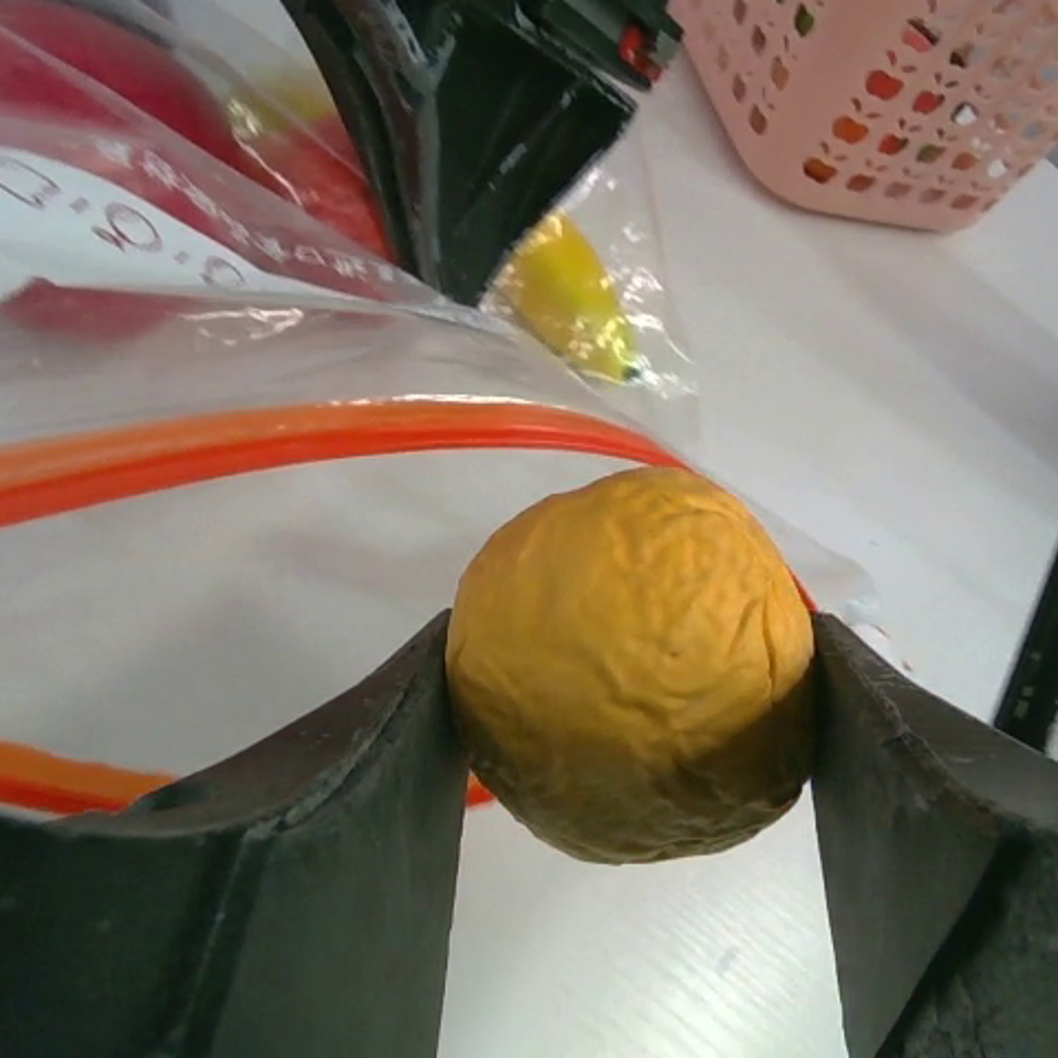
[request] Rebuilding this photo as paper cutout layers, should the yellow banana seen at column 556, row 285 be placed in front of the wrinkled yellow-orange round fruit seen at column 631, row 638?
[reply] No.
[request] Calling sorted(objects, key=lambda o: o.y) on pixel coordinates with y pointing down, which is last, the wrinkled yellow-orange round fruit seen at column 631, row 638 or the yellow banana seen at column 556, row 285?
[reply] The wrinkled yellow-orange round fruit.
